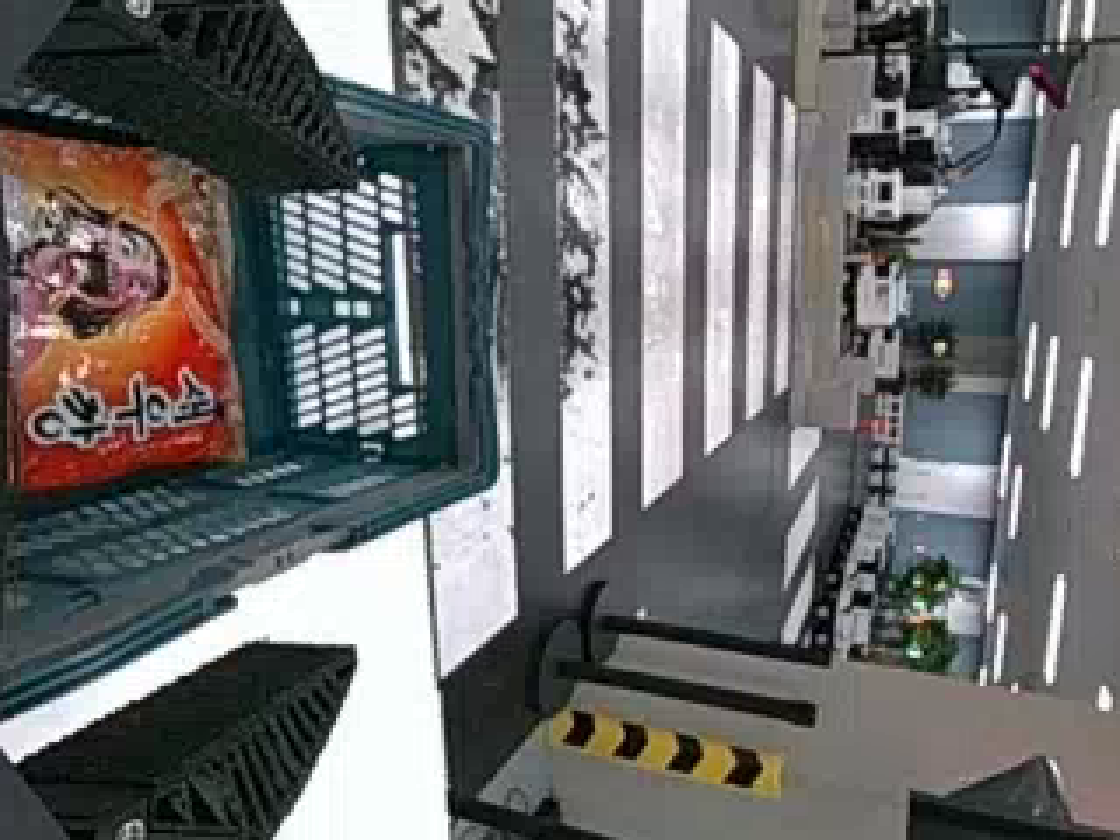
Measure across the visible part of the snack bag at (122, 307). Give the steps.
True size ≈ 15.2 cm
Edges: (118, 148), (128, 474)
Apparent size = √((128 - 118)² + (474 - 148)²) = 326 px
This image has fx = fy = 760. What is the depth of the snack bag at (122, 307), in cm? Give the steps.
Depth = focal length · true size / apparent size = 760 · 15.2 / 326 = 35.4 cm
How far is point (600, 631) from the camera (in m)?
2.912
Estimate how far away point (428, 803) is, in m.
0.674
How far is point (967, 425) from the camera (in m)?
14.007
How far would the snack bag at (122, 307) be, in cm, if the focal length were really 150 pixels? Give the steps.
Depth = focal length · true size / apparent size = 150 · 15.2 / 326 = 7.0 cm
